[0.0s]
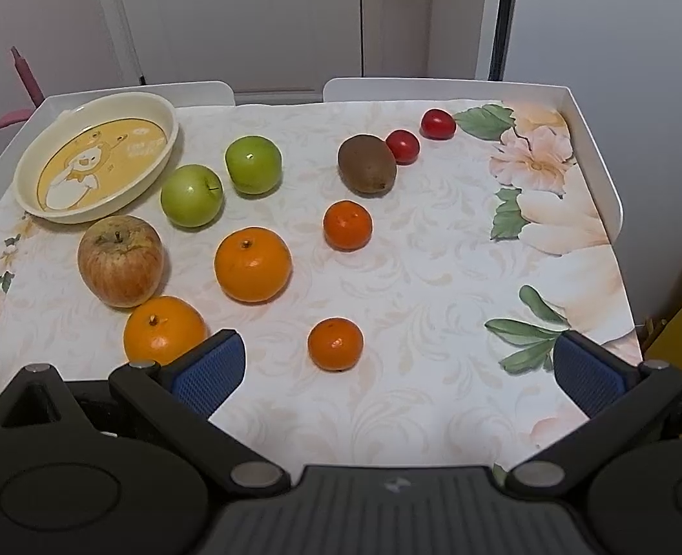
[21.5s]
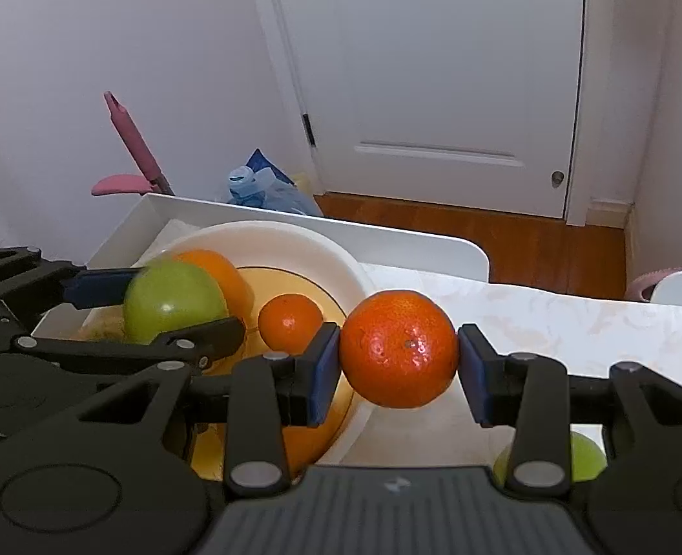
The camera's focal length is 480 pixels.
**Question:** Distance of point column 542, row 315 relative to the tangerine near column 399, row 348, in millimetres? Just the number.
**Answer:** 176

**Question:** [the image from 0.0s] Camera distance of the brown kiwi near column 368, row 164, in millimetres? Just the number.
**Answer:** 411

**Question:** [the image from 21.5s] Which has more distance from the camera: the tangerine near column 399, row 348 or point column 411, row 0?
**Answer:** point column 411, row 0

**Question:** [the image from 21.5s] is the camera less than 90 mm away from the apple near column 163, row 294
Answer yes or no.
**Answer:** No.

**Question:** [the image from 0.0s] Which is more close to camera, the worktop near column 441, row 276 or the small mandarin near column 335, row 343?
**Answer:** small mandarin

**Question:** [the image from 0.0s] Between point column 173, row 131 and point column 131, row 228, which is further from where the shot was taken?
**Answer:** point column 173, row 131

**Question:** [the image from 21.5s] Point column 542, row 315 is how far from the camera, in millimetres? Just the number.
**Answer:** 269

